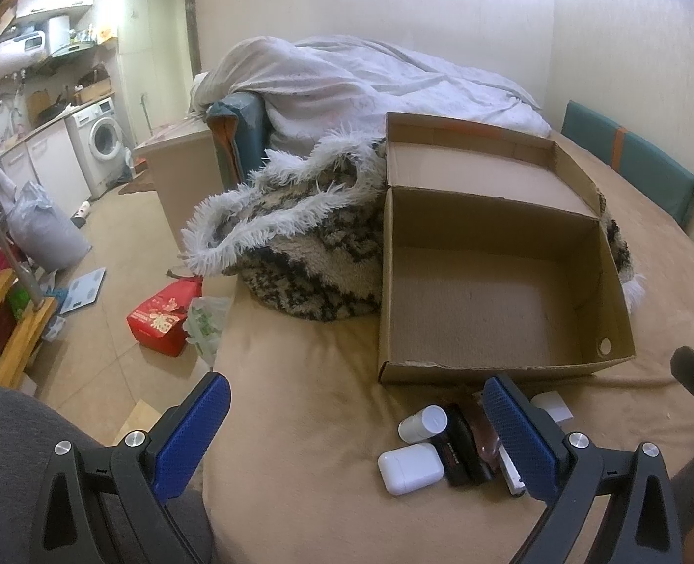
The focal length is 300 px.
* **camera range to the red bag at (x=161, y=320):** 32.7 inches
* **the shaggy black-and-white blanket at (x=311, y=246) depth (from camera):** 13.8 inches
* **the small white bottle at (x=423, y=423) depth (from camera):** 8.9 inches
* **straight-line distance the red bag at (x=161, y=320) to the point at (x=136, y=129):** 100.2 inches
* **Euclidean the white earbud case at (x=410, y=461)–the shaggy black-and-white blanket at (x=311, y=246):** 9.9 inches
* **distance camera to the white earbud case at (x=410, y=461):** 8.8 inches
